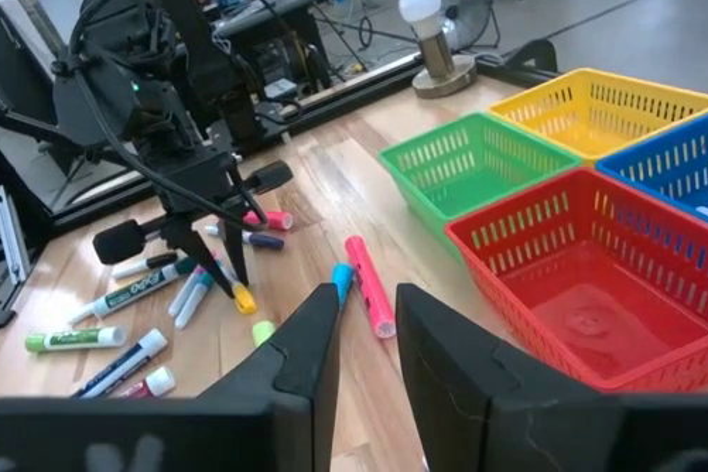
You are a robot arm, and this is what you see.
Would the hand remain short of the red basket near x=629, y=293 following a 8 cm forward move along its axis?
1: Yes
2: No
1
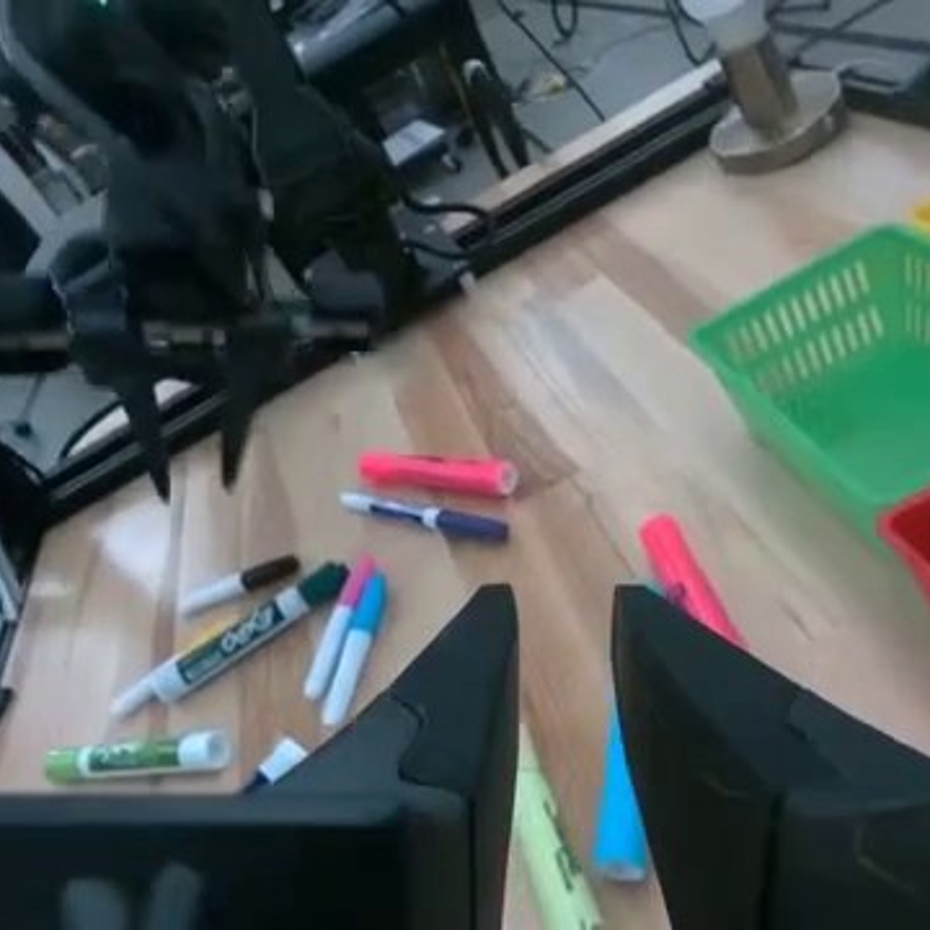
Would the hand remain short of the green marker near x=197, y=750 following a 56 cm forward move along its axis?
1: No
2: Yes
1
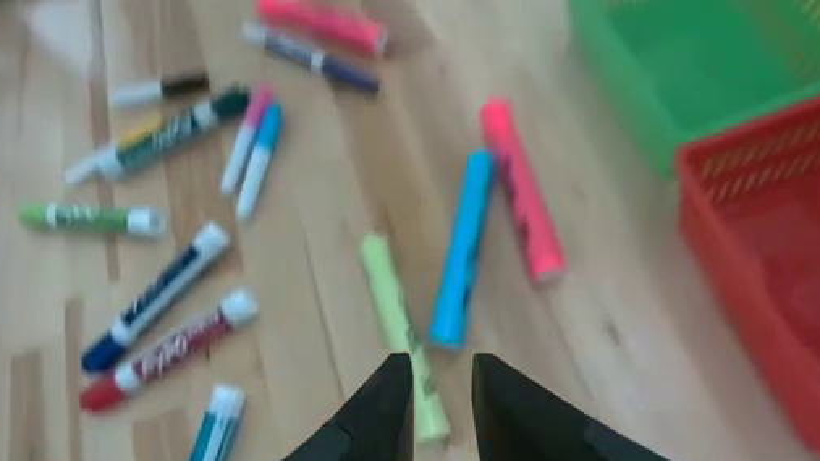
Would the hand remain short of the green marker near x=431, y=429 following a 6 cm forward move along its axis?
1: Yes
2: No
1
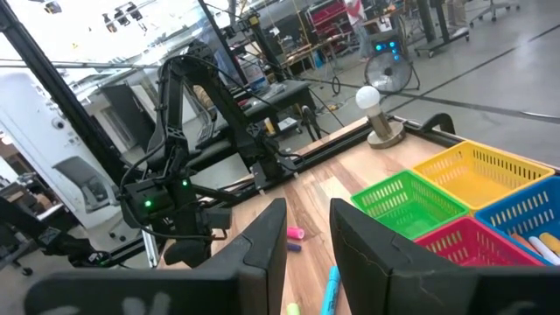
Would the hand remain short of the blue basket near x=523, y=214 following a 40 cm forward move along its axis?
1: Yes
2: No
2
